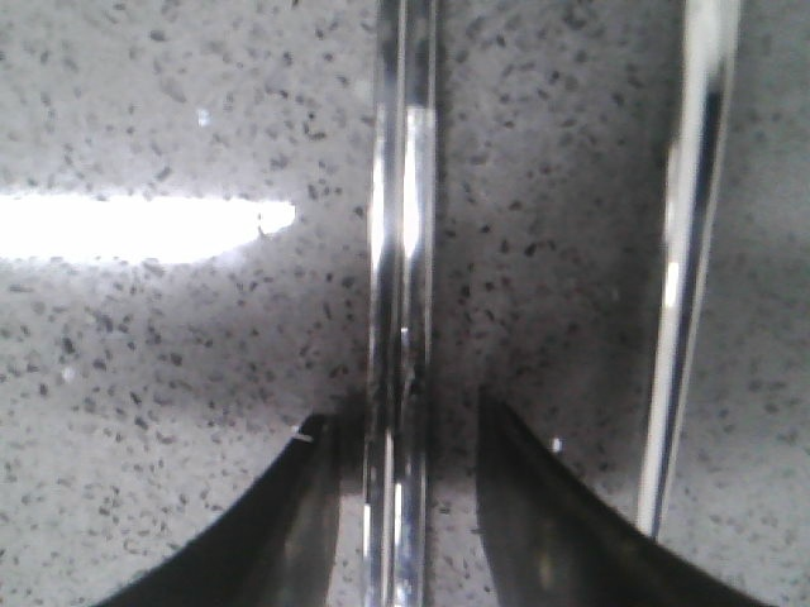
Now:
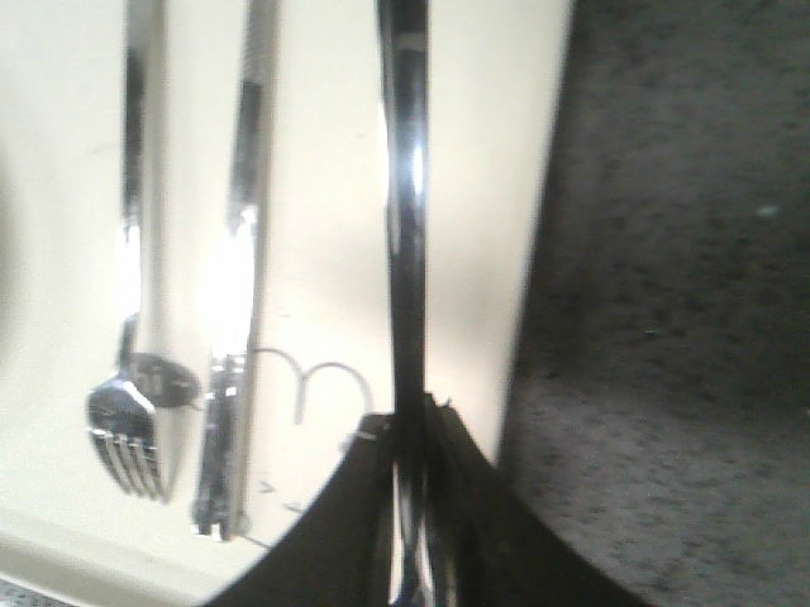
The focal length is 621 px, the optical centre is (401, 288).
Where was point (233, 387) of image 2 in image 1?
out of view
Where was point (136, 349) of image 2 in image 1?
out of view
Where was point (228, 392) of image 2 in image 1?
out of view
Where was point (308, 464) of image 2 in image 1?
out of view
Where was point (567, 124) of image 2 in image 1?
out of view
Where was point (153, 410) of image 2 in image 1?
out of view
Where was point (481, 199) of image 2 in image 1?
out of view
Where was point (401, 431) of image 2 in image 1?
on the gripper
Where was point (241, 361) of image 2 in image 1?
out of view
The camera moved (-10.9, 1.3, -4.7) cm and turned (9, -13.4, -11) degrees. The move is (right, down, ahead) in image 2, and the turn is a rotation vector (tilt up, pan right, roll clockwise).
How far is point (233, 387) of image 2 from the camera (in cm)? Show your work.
Match in image 1: out of view, so can't triangulate
Depth by eye ~ 20.5 cm
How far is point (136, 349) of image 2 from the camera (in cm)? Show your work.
Match in image 1: out of view, so can't triangulate
Depth by eye ~ 20.9 cm
